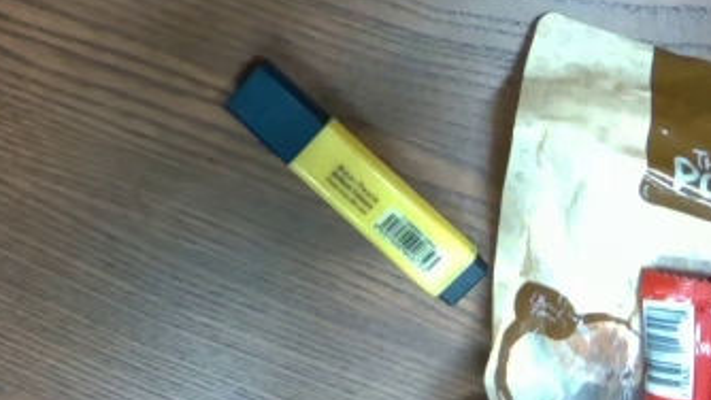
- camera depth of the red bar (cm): 23
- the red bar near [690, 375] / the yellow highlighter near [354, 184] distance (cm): 13
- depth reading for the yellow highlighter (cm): 25
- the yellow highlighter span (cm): 12
